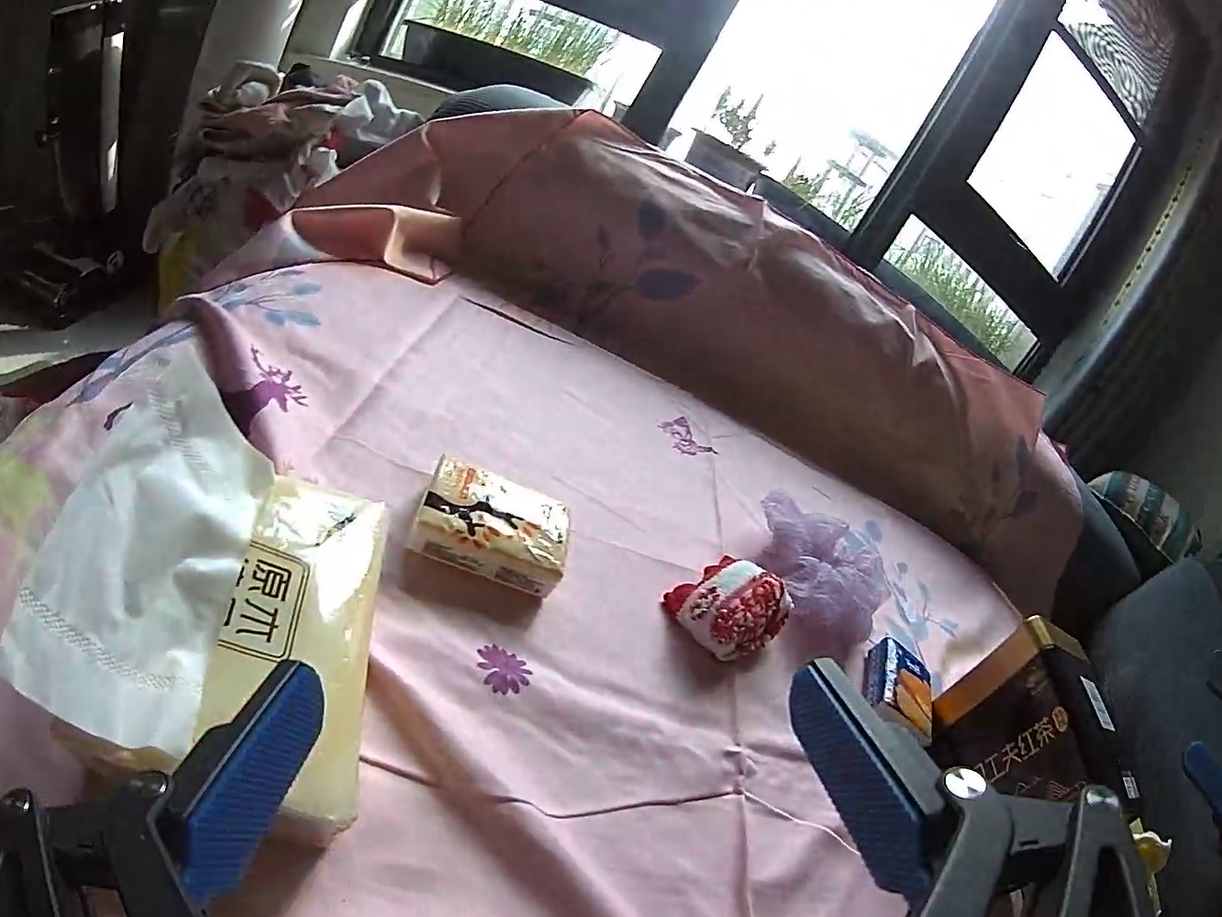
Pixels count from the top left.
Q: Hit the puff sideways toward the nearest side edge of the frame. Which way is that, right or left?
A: right
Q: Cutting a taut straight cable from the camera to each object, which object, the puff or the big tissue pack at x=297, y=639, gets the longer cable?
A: the puff
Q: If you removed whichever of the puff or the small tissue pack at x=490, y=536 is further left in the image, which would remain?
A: the puff
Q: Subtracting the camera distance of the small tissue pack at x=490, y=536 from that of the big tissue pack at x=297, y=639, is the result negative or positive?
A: negative
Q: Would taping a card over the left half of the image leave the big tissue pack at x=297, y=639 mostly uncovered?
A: no
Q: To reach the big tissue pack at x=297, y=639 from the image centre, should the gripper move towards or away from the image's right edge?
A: away from
